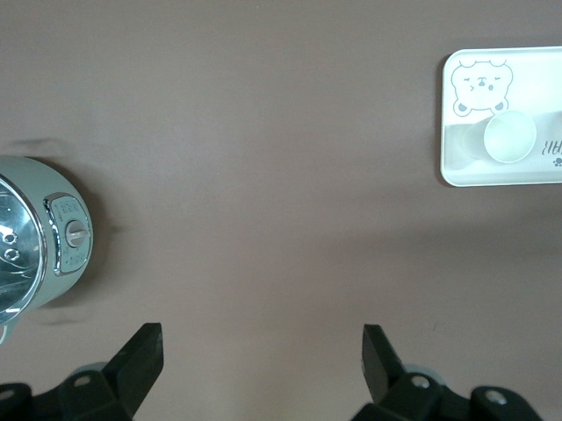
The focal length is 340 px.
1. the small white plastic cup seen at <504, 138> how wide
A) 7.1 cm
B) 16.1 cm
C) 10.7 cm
A
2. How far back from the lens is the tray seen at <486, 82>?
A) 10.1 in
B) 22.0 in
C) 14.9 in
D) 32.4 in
B
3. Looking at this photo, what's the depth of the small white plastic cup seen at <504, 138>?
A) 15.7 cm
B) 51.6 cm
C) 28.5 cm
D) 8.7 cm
B
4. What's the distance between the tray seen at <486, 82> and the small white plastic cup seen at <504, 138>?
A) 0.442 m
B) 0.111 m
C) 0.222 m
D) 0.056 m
B
